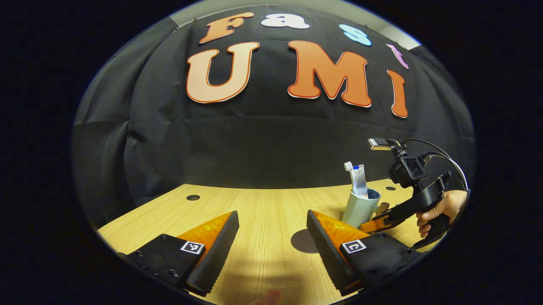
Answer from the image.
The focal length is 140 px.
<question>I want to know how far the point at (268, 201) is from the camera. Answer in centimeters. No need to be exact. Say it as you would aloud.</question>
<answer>Forty-seven centimetres.</answer>
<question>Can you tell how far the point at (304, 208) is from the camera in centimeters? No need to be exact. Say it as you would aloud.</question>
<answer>Forty-one centimetres.</answer>
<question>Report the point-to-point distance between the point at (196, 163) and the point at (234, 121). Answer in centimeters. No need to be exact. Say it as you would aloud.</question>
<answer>Twenty-seven centimetres.</answer>
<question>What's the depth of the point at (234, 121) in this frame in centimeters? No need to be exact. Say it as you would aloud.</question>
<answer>Forty-eight centimetres.</answer>
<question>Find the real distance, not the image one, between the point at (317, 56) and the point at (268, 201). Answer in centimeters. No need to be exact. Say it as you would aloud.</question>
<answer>Sixty-nine centimetres.</answer>
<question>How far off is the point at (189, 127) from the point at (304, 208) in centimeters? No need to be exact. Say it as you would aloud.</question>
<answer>Fifty-eight centimetres.</answer>
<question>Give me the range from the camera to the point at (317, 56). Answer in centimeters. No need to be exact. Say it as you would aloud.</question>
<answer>Thirty-nine centimetres.</answer>
